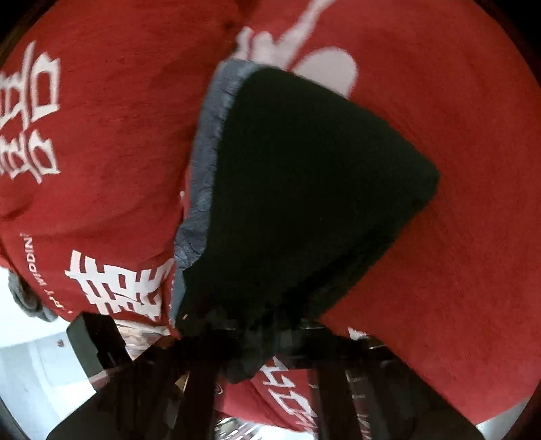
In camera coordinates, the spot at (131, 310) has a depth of 59.5 cm.
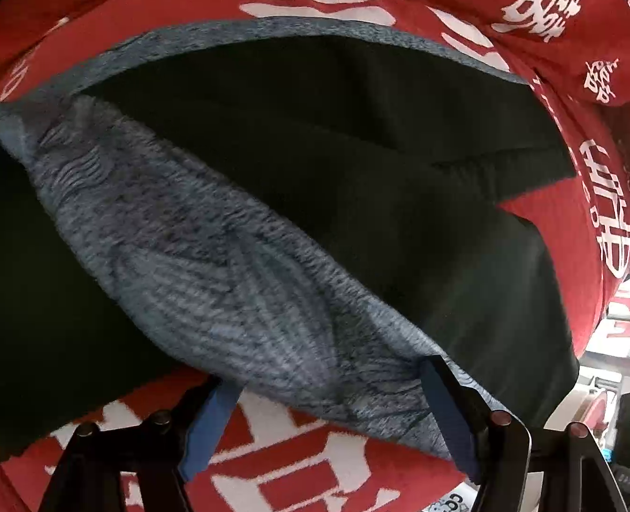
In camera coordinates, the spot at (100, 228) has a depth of 9.2 cm.
